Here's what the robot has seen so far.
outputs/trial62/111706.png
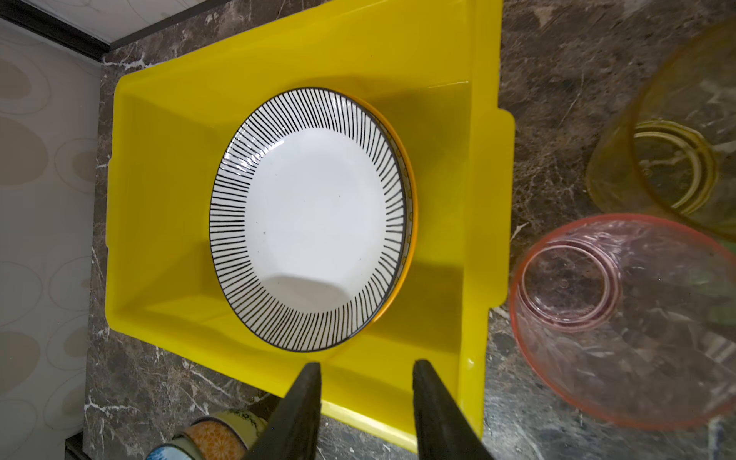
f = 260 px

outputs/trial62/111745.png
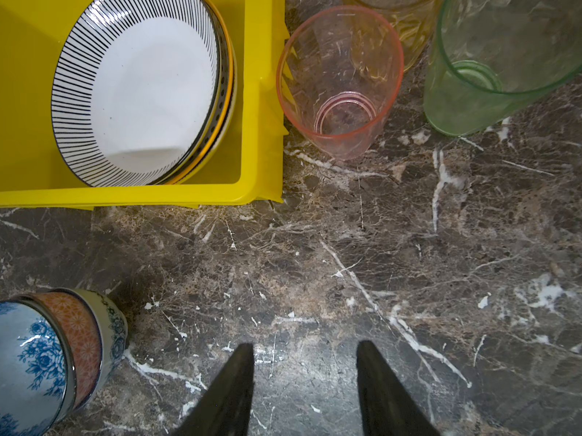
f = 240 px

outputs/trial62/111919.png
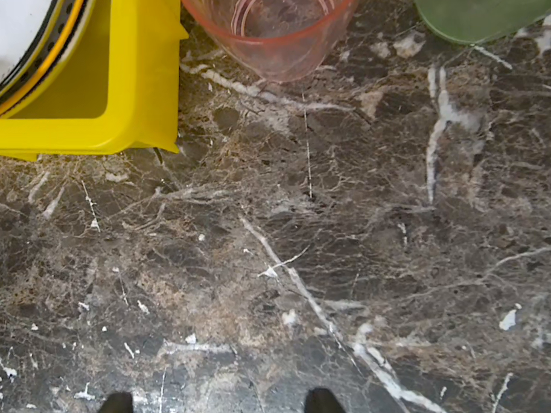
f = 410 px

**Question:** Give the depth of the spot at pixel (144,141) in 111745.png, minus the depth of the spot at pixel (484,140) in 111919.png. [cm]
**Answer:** 4.3

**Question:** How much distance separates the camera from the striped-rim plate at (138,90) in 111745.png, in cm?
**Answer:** 28.9

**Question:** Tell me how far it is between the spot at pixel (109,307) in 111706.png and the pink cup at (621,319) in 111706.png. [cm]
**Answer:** 45.3

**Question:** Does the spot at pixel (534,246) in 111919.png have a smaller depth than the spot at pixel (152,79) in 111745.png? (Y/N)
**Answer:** Y.

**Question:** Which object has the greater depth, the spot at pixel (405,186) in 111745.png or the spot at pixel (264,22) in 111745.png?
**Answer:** spot at pixel (405,186) in 111745.png

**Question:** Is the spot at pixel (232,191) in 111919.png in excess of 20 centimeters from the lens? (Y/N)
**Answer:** Y.

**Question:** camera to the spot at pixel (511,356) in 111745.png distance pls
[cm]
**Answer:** 19.4

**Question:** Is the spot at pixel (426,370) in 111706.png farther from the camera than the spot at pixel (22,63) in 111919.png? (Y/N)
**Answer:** N.

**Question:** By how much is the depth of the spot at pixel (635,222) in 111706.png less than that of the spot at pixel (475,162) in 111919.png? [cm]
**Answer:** 12.8

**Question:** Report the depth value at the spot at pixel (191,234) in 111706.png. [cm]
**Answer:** 33.7

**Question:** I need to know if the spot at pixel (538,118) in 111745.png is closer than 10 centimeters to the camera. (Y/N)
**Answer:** N.

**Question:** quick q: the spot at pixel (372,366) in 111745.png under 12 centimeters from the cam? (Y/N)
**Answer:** Y.

